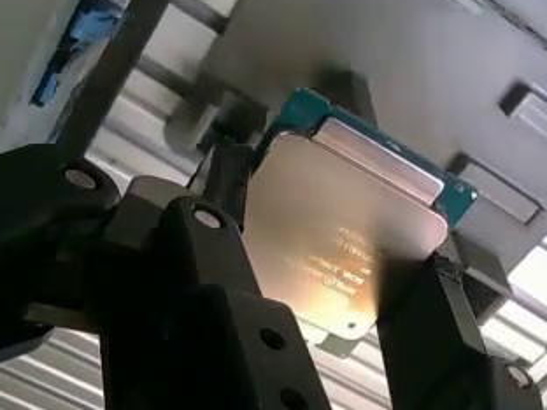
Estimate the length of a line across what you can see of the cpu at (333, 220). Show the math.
Physical size ≈ 3.4 cm
Edge pixels: (249, 169), (396, 258)
Apparent size = √((396 - 249)² + (258 - 169)²) = 172 px
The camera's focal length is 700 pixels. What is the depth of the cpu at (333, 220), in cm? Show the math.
Distance = focal length × physical size / apparent size = 700 × 3.4 / 172 = 13.8 cm
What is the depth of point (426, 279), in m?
0.14
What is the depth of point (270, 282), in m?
0.14
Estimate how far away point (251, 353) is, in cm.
8.2
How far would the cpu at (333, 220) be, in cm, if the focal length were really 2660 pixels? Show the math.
Distance = focal length × physical size / apparent size = 2660 × 3.4 / 172 = 52.6 cm
